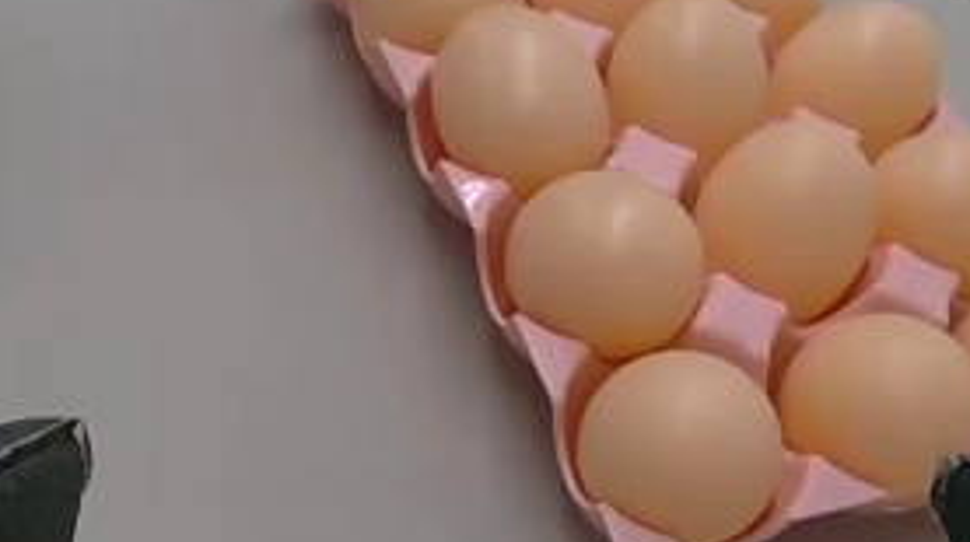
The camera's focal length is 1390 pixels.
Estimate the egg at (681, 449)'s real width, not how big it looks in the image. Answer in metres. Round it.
0.04 metres

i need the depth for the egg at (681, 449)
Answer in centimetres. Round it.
25 centimetres

